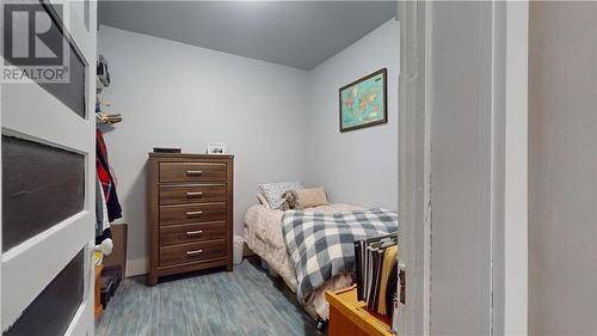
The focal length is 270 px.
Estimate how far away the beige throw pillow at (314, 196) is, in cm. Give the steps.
Edges: (296, 199), (326, 194)
Physical span ≈ 34.7 cm
Apparent span = √((326 - 296)² + (199 - 194)²) = 30 px
Distance = focal length · physical span / apparent span = 270 · 34.7 / 30 = 312.3 cm
